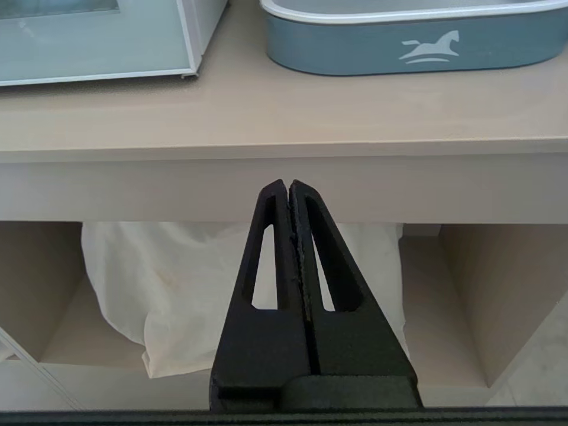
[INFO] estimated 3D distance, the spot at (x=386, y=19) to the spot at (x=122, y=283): 544 mm
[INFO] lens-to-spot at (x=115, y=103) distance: 390 mm
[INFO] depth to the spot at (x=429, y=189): 357 mm
